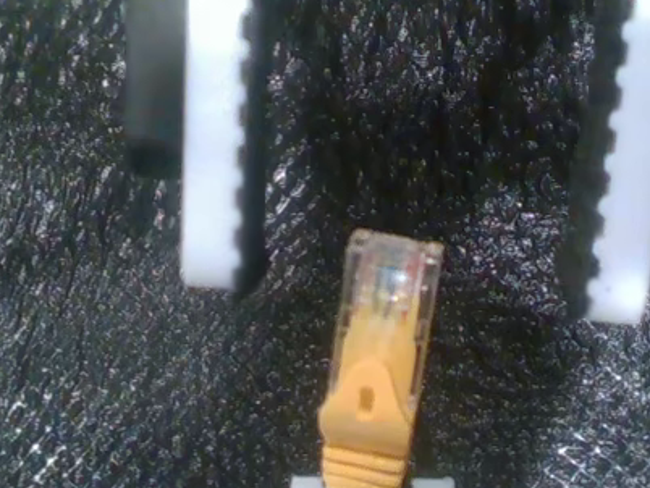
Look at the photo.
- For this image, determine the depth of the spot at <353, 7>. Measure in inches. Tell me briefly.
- Along the camera's viewing axis, the spot at <353, 7> is 15.7 in out.
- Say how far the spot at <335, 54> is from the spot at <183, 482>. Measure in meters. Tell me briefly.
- Between the spot at <335, 54> and the spot at <183, 482>, the distance is 0.182 m.
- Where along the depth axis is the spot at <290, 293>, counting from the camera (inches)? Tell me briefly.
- The distance between the lens and the spot at <290, 293> is 15.6 in.
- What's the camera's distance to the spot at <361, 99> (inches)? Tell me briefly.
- In camera coordinates, the spot at <361, 99> has a depth of 15.6 in.
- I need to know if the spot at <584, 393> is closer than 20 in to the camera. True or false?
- True
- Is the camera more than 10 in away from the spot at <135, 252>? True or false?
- True
